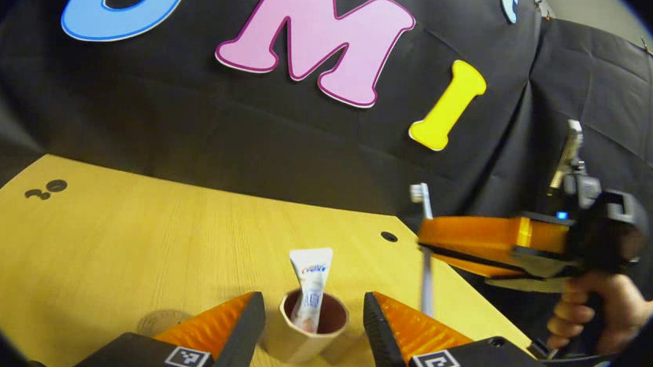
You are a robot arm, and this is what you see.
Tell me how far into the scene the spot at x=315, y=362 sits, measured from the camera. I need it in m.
0.264
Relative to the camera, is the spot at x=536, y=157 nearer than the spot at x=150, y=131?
no
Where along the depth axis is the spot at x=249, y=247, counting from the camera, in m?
0.430
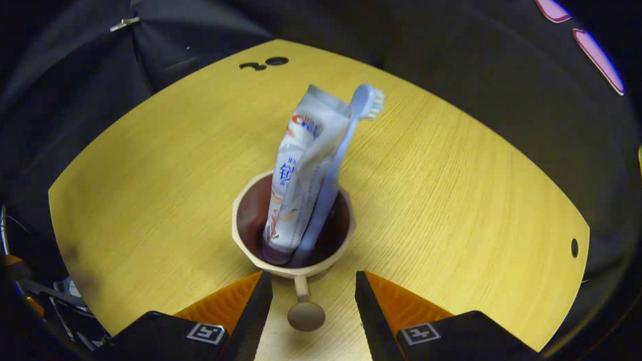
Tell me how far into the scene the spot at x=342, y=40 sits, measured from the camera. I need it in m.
0.418
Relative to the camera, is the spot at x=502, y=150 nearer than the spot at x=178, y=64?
yes
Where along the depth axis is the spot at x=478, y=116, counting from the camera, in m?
0.361
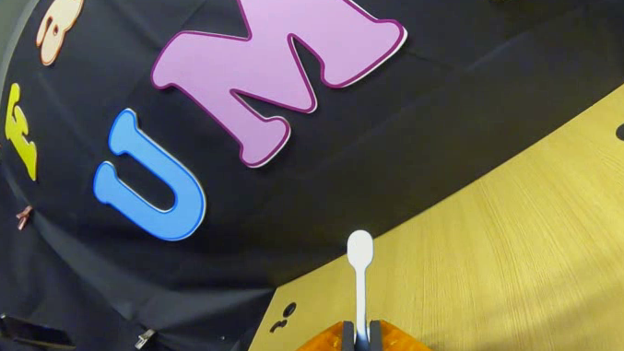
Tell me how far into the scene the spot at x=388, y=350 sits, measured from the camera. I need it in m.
0.100
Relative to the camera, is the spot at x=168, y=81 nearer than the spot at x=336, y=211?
yes
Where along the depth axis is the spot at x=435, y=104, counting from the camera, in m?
0.428
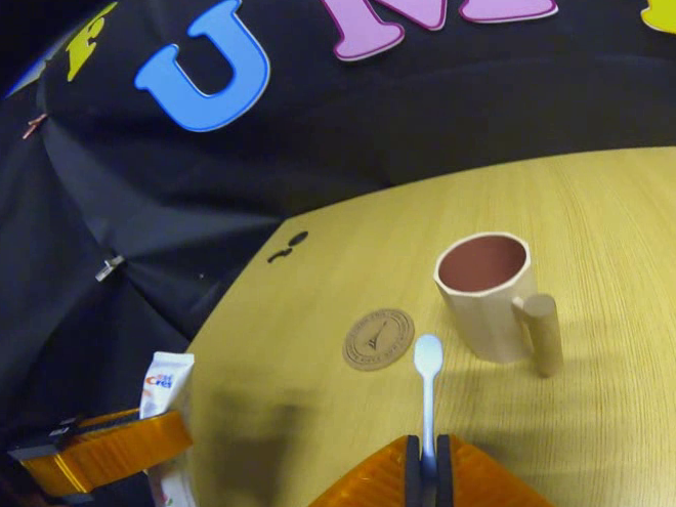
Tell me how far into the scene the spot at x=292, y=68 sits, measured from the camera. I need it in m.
0.505
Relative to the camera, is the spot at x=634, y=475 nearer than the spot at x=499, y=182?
yes
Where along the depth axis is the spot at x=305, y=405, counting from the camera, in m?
0.325
